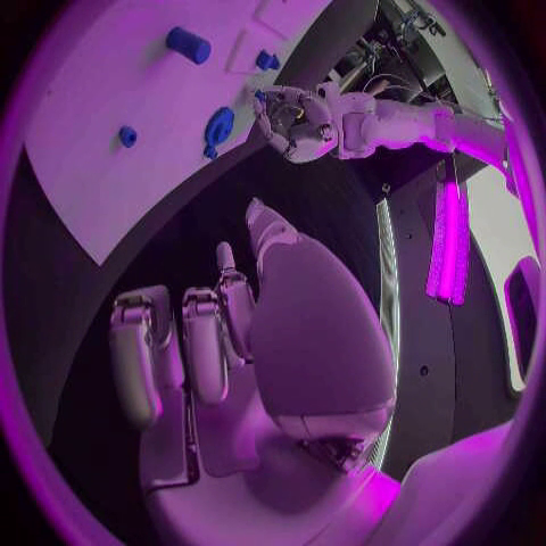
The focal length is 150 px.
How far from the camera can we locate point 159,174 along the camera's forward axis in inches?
6.63

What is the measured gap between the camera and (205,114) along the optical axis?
16.4 cm

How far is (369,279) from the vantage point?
5.639 ft

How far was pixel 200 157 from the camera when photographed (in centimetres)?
23.8

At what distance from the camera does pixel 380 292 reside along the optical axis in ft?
6.249

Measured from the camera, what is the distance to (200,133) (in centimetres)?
18.9

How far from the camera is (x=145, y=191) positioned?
0.525 feet

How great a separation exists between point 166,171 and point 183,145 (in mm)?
40

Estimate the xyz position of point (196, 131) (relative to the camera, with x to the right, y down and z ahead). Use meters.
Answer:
(-0.110, -0.168, 0.176)

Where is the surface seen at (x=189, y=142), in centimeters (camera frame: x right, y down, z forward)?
(-12.1, -15.7, 18.2)

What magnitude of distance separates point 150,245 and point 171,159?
164 millimetres

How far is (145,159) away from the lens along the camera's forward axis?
4.96 inches

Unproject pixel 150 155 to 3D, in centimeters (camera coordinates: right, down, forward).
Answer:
(-14.2, -11.2, 13.0)

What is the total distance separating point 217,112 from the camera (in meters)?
0.182
